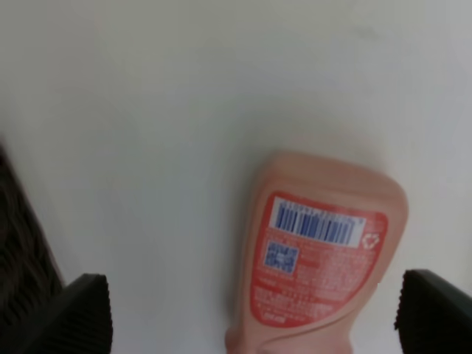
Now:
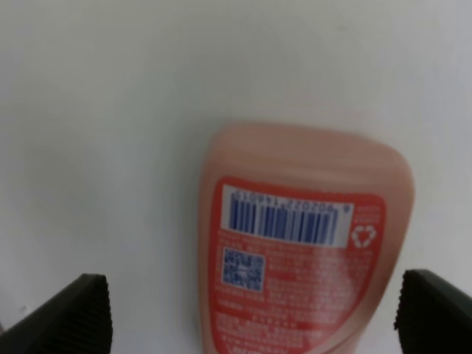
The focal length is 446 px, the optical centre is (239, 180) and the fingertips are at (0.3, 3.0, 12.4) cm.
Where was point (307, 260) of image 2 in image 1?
[329, 254]
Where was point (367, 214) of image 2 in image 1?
[375, 226]
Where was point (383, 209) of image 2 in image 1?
[386, 224]
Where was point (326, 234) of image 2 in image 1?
[344, 237]
